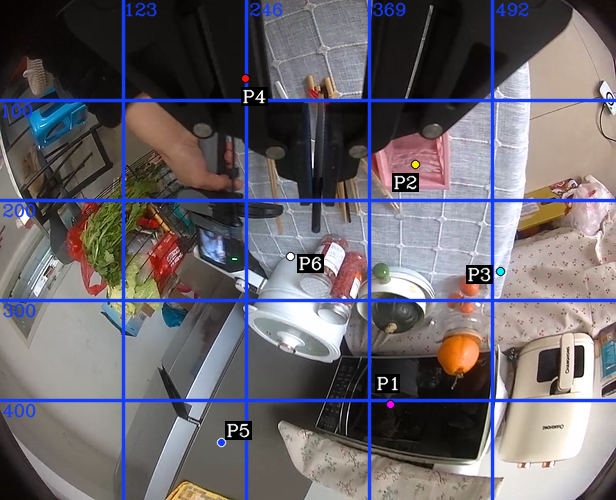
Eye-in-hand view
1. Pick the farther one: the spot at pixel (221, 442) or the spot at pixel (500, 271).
The spot at pixel (221, 442).
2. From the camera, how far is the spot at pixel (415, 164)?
About 25.3 cm.
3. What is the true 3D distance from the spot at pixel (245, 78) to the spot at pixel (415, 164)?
About 25.6 cm.
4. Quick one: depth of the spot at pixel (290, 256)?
About 56.4 cm.
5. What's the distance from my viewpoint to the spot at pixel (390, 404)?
About 46.6 cm.
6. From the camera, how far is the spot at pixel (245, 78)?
About 4.6 cm.
